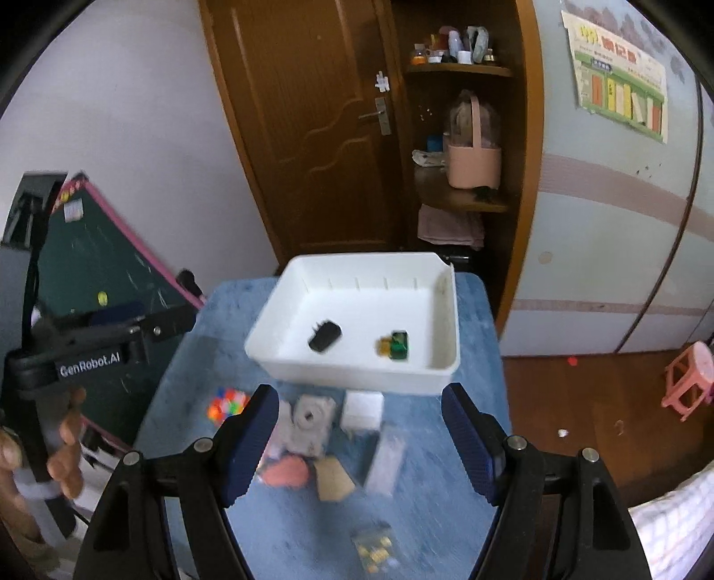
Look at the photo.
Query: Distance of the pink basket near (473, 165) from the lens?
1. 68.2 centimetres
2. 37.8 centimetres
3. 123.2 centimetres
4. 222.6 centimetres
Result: 1.
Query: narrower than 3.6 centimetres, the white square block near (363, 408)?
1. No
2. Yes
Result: 1.
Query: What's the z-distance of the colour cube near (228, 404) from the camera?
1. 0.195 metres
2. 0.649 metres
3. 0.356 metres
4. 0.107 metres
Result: 3.
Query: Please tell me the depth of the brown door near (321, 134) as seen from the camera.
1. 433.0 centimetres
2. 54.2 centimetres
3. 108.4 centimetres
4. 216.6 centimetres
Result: 3.
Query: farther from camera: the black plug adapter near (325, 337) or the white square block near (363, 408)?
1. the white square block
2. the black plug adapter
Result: 2.
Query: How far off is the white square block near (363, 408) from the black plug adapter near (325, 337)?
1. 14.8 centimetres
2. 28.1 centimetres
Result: 1.
